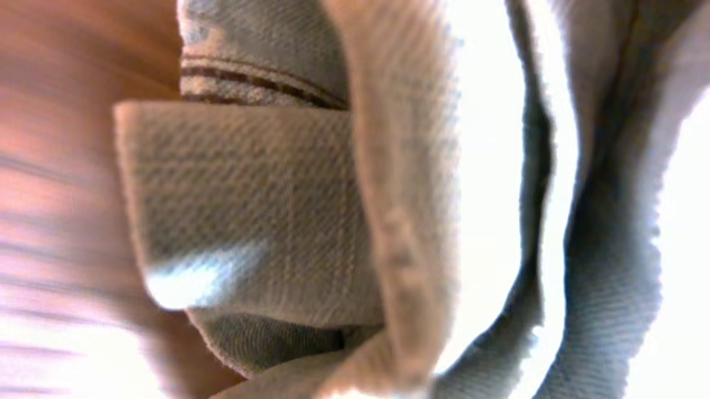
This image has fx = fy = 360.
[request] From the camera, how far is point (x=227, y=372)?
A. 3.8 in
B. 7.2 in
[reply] A
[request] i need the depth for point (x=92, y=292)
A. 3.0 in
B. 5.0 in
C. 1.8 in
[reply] A
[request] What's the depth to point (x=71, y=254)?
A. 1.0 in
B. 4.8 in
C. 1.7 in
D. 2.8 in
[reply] D
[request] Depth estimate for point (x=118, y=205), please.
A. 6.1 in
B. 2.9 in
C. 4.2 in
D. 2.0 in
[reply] B
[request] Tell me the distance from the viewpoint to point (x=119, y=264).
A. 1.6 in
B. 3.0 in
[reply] B
